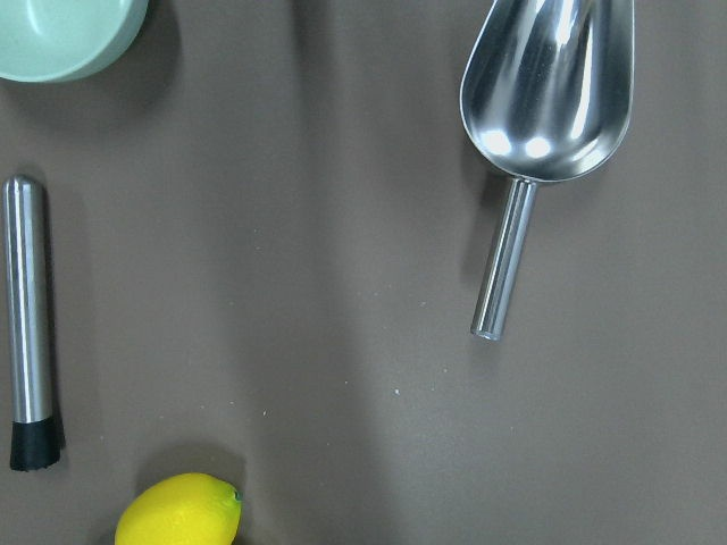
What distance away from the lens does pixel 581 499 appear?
375 millimetres

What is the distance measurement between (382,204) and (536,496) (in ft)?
0.776

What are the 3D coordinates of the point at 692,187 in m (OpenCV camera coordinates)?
(0.217, -0.055, 0.347)

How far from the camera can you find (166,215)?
375 millimetres

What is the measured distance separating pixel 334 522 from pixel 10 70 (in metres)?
0.375

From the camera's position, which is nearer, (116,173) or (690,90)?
(690,90)

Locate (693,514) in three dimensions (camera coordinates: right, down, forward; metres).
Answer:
(0.233, 0.173, 0.370)

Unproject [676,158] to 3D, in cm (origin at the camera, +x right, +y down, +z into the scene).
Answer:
(20.6, -7.4, 34.6)

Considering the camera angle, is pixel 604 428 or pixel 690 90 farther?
pixel 604 428

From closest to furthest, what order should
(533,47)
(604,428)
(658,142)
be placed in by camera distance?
(533,47), (658,142), (604,428)

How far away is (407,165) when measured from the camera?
35.9 centimetres

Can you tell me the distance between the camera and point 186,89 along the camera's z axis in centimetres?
36.5

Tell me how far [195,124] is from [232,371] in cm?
17.8

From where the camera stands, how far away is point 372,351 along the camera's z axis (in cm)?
37.5

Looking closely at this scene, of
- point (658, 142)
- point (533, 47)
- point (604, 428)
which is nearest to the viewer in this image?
point (533, 47)

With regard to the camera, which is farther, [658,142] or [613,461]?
[613,461]

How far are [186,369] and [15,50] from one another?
243 millimetres

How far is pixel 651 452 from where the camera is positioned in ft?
1.207

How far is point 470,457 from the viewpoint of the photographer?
378 mm

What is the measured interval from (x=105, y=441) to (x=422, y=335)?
0.253 meters

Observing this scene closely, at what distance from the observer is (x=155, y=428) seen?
39.3cm

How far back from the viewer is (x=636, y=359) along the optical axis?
362mm

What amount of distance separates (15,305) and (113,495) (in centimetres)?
16.0
